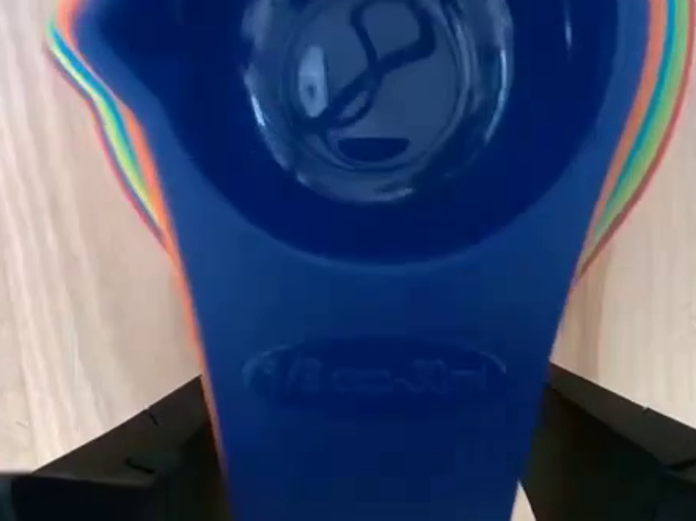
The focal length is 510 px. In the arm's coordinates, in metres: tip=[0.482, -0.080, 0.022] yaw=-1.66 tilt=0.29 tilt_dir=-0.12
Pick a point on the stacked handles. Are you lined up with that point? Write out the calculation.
Stacked handles: pixel (377, 393)
Where the gripper would land: (381, 376)
Gap right in the picture: about -0.005 m
Gap up in the picture: about 0.008 m, after correcting for the viewing angle (in raw pixels, the point is below the landing spot)
Picture right, in the arm's axes = (cos(yaw), sin(yaw)) = (cos(-1.66), sin(-1.66)) = (-0.089, -0.996)
Picture up, in the arm's axes = (-sin(yaw), cos(yaw)) = (0.996, -0.089)
Move = gap right * picture right + gap up * picture up = -0.005 * (-0.089, -0.996) + 0.008 * (0.996, -0.089) = (0.008, 0.004) m
Target = tip + move = (0.482, -0.080) + (0.008, 0.004) = (0.490, -0.076) m
Distance to move = sqrt(0.008^2 + 0.004^2) = 0.009 m
Lined up (within 0.02 m)? 0.009 < 0.02, so yes
